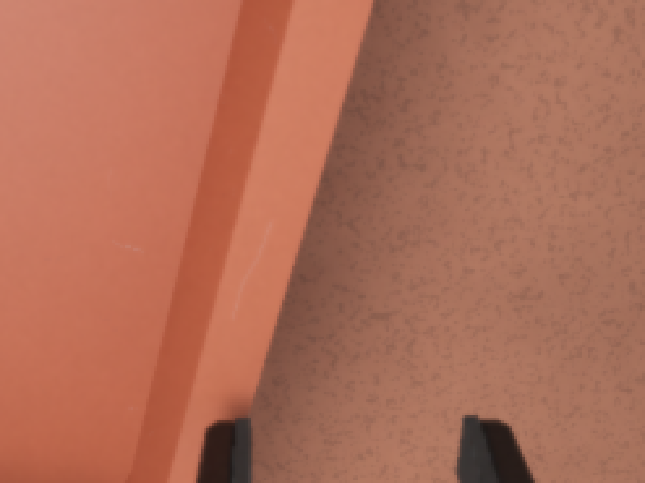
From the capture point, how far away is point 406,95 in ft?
0.474

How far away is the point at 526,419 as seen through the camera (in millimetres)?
183

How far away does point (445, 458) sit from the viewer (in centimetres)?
18.6

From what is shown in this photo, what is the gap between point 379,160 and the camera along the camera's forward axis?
150 millimetres

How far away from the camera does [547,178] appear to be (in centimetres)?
15.6

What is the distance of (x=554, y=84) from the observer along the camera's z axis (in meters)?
0.147

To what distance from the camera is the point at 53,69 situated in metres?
0.131

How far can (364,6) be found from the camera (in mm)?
84
